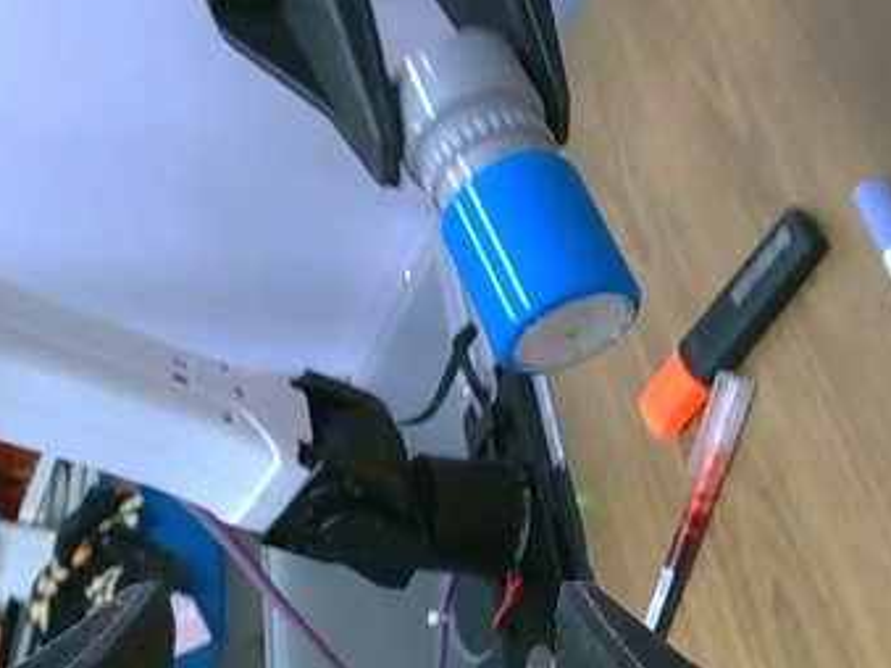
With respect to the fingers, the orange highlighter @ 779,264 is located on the right.
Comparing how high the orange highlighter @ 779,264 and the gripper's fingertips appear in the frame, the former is higher.
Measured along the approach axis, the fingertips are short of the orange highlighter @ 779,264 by 22 cm.
